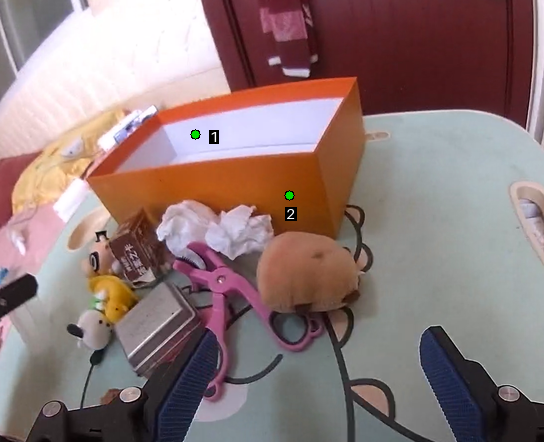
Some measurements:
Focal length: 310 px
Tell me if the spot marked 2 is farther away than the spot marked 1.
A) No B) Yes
A
